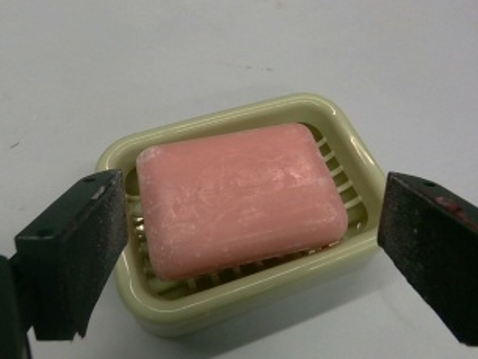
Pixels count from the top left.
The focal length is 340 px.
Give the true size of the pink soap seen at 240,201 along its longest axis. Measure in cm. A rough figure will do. It's 7 centimeters long.
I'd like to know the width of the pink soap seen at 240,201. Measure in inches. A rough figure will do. Looks like 2 inches.
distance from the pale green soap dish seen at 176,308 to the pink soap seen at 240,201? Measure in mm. approx 45 millimeters
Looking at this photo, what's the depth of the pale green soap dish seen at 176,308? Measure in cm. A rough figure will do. It's about 12 centimeters away.
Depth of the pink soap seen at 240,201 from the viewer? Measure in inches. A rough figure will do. The depth is 5 inches.
